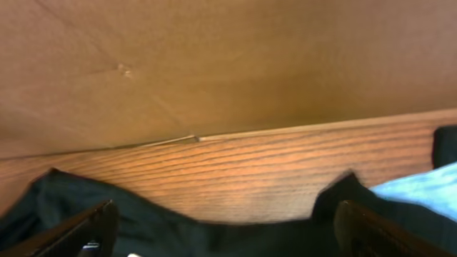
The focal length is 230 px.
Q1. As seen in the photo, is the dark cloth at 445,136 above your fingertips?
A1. yes

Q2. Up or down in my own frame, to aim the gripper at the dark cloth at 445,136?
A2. down

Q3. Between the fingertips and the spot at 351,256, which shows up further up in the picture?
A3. the fingertips

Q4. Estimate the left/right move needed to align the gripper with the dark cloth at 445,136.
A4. 21.9 centimeters right

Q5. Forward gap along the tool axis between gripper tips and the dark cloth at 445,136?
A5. 13.6 centimeters

